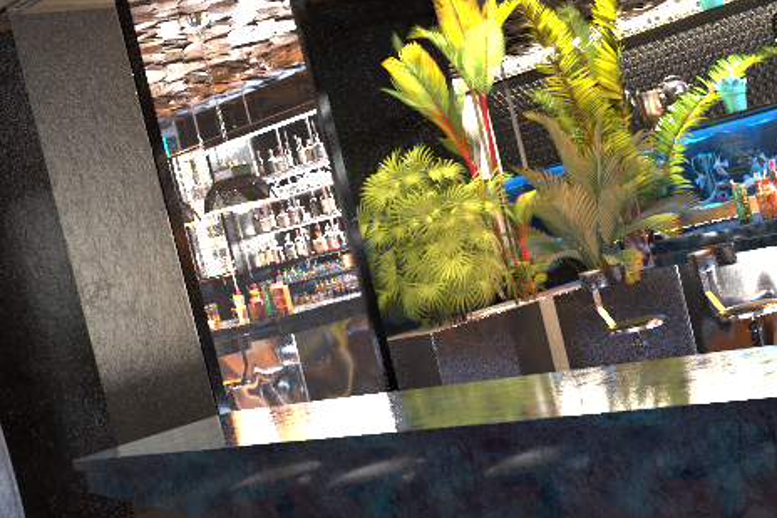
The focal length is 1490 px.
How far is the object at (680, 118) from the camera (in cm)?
1211.0
